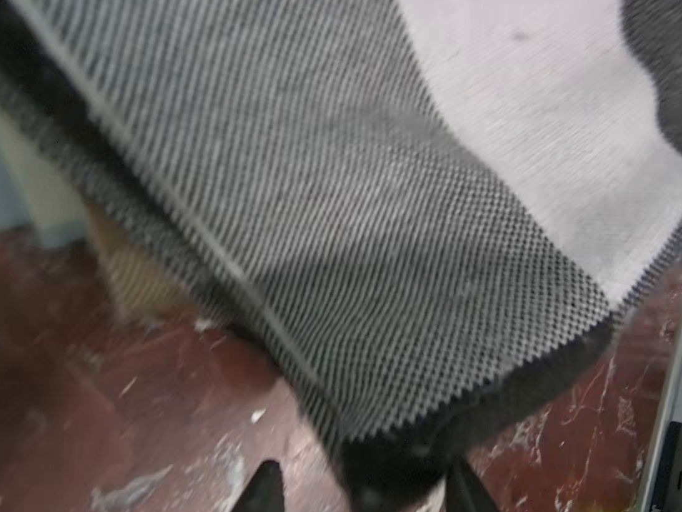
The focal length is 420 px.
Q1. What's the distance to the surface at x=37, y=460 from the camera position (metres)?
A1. 0.134 m.

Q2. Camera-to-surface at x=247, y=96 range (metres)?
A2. 0.093 m.

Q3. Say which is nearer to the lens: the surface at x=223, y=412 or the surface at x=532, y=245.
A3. The surface at x=532, y=245.

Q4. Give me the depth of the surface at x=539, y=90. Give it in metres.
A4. 0.124 m.

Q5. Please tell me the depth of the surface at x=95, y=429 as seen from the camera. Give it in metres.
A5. 0.142 m.

